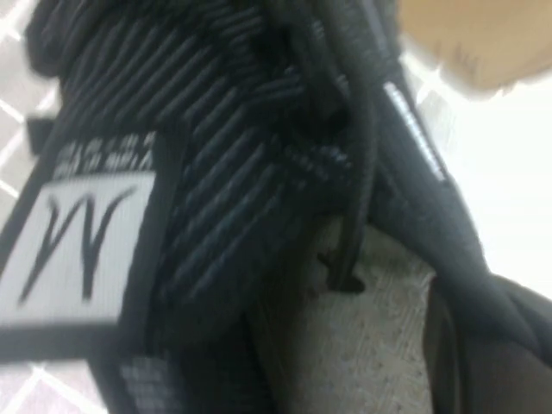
(1) Please compare the spot at (x=53, y=396) and the spot at (x=472, y=123) and say which is nearer to the camera.
Solution: The spot at (x=53, y=396).
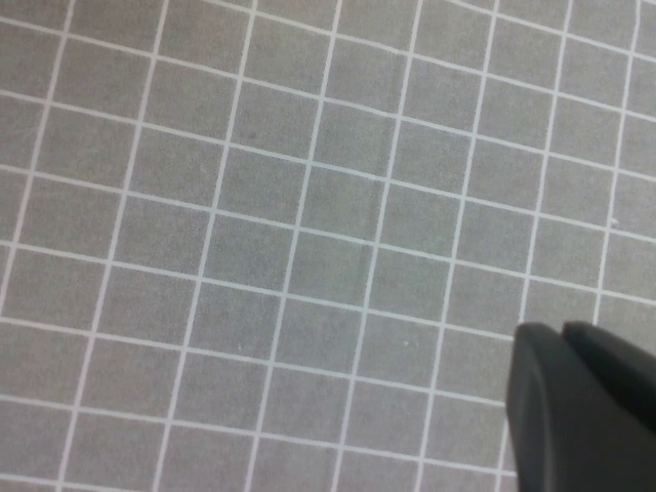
(2) Please compare the spot at (x=90, y=268) and the spot at (x=610, y=310) and say which is nearer to the camera.
Solution: The spot at (x=90, y=268).
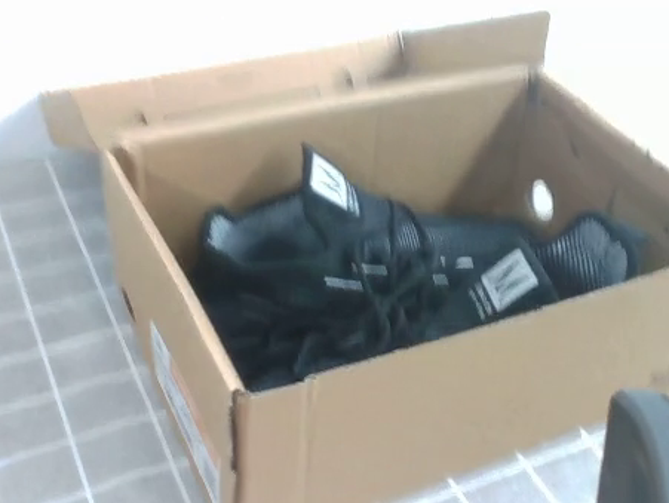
(3) Please compare the spot at (x=398, y=159) and the spot at (x=579, y=71) and say which is nearer to the camera.
Solution: The spot at (x=398, y=159).
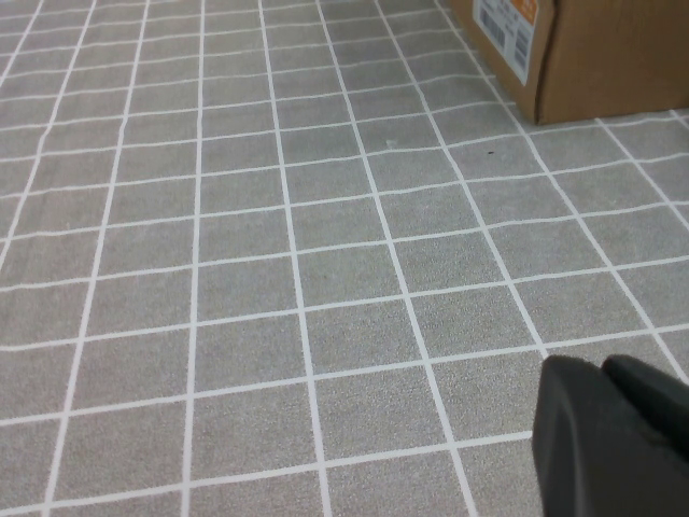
(4) Please compare the spot at (x=268, y=341) and the spot at (x=495, y=40) and say which is nearer to the camera.
Solution: The spot at (x=268, y=341).
